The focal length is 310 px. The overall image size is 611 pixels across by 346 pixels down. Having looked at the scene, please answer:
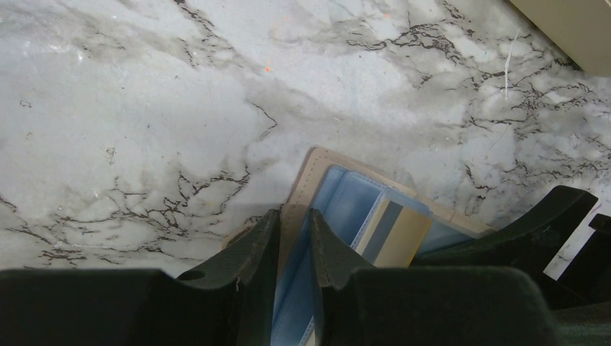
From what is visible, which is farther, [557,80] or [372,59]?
[557,80]

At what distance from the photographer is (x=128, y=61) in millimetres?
120

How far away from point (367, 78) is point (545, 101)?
4.99 inches

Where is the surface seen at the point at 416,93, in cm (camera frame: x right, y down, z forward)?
(5.6, -4.4, 16.3)

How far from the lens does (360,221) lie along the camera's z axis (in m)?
0.158

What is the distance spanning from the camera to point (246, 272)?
2.98 inches

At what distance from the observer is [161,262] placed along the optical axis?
5.53 inches

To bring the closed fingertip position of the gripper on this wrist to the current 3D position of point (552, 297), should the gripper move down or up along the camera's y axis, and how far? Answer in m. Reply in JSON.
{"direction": "down", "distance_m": 0.046}

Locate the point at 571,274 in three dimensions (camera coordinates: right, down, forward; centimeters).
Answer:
(14.6, 5.4, 17.1)

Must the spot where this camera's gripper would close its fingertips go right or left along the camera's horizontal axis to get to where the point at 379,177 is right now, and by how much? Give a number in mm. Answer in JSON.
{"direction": "right", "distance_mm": 45}

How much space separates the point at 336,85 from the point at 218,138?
6.0cm

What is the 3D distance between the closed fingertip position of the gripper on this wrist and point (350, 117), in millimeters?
56

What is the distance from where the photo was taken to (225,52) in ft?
0.426

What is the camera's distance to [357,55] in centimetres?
14.8

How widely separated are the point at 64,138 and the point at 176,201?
0.156 feet

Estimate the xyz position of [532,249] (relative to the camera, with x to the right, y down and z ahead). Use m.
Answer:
(0.123, 0.040, 0.170)

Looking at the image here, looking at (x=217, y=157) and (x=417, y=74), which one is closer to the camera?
(x=217, y=157)

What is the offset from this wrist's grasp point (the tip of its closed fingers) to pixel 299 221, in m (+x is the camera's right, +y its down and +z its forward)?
(0.003, 0.004, 0.009)

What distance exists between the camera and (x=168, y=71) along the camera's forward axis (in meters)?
0.125

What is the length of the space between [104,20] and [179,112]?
0.134 ft

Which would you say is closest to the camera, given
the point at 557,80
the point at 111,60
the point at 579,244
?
the point at 111,60

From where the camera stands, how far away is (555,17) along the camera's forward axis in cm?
15.8

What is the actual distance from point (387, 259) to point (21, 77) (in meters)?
0.174

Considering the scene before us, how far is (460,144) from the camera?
18.0 cm

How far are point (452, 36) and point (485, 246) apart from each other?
11.5 cm

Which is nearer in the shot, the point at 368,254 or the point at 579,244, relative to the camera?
the point at 368,254

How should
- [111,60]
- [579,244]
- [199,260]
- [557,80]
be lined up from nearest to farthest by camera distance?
[111,60], [199,260], [557,80], [579,244]
